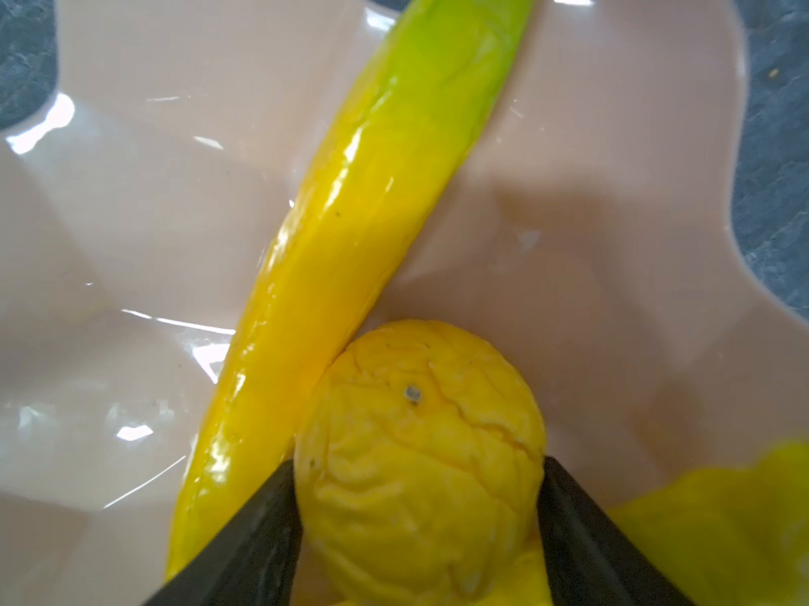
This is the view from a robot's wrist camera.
Prompt: Distance and direction, both horizontal and vertical, from the gripper's aim to the long yellow toy banana seen at column 343, row 251? Round it.
Response: 2 cm to the left and 6 cm up

Prompt: How close are the fingertips to the wrinkled yellow-orange tangerine seen at column 415, row 462, distance-wise? Round it.
Response: approximately 3 cm

Prompt: What's the depth of the long yellow toy banana seen at column 343, row 251 in this frame? Round it.
Response: approximately 8 cm

